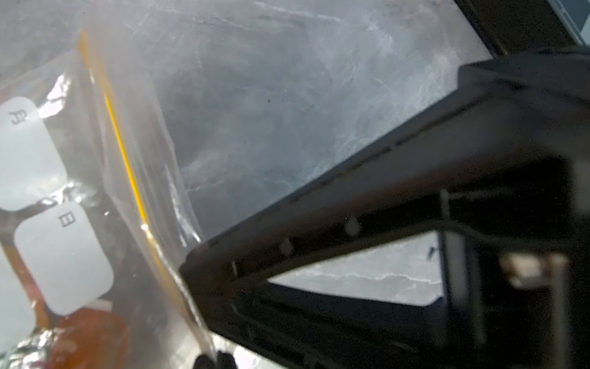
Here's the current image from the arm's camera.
Which is the far one, the spot at pixel x=380, y=121 or the spot at pixel x=389, y=325?
(1) the spot at pixel x=380, y=121
(2) the spot at pixel x=389, y=325
1
What's the camera's distance to the spot at pixel x=272, y=168?
(1) 3.5 in
(2) 6.3 in
2
Is the spot at pixel x=31, y=63 nearer to the point the photo was taken from than the spot at pixel x=414, y=25?
(1) No
(2) Yes
2
I'd like the distance from the camera to the spot at pixel x=25, y=94.
(1) 4.2 in
(2) 2.1 in
1
the depth at the spot at pixel x=55, y=339?
(1) 1.6 in
(2) 3.6 in
(3) 7.7 in
(4) 0.8 in
2
